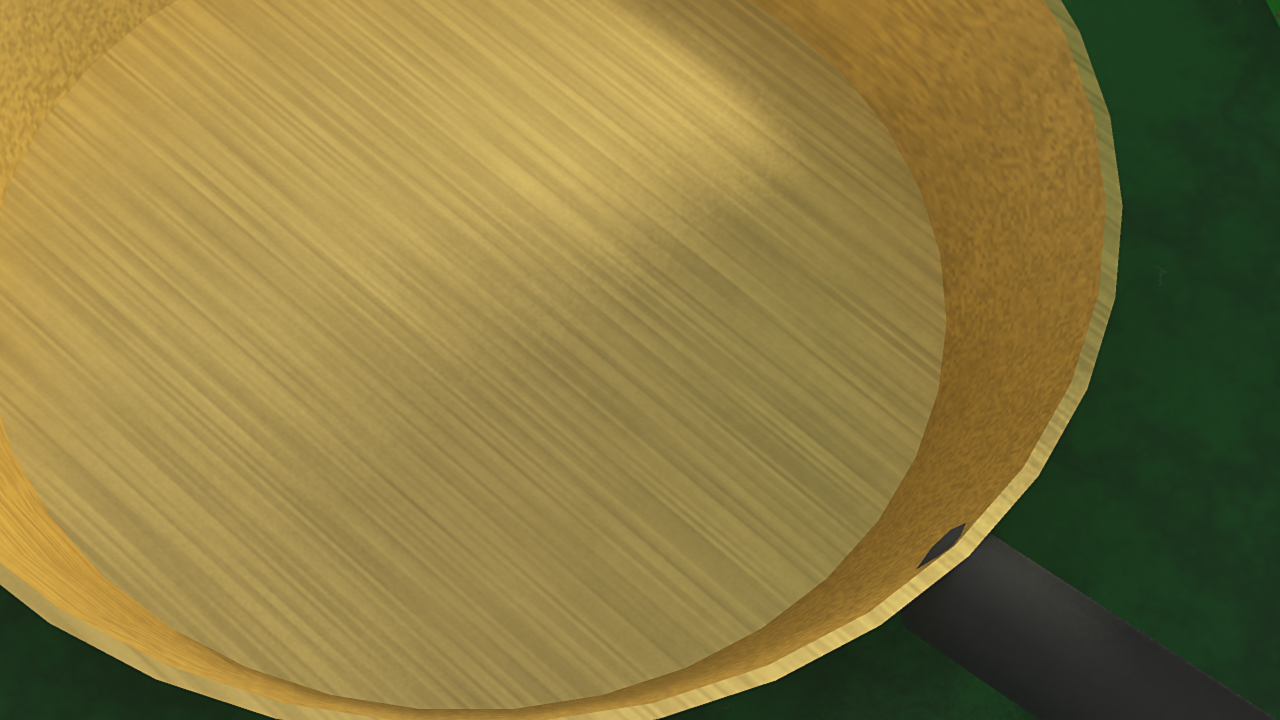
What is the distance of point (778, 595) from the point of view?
1.901 ft

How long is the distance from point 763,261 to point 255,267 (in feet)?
0.325

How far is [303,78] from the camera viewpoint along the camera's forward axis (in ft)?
2.103

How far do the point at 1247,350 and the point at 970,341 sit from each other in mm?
58

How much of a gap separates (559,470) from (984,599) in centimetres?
9.5

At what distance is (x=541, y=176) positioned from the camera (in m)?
0.630

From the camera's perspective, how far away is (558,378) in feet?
1.980

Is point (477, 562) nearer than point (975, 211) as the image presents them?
Yes

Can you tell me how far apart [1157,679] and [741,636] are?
0.086m

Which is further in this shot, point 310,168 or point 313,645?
point 310,168

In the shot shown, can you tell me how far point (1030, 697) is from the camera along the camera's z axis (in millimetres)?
530

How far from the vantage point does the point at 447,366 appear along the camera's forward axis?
604 mm

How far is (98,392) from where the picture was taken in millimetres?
596

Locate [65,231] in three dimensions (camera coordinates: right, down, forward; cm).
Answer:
(-11.2, -2.5, 61.7)

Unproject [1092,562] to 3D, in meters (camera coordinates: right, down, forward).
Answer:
(0.084, 0.038, 0.591)

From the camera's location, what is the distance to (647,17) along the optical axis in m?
0.655

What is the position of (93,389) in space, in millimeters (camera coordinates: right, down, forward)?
(-103, 6, 597)

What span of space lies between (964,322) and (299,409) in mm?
128

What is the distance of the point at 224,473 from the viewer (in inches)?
23.14

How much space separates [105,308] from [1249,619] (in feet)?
0.734
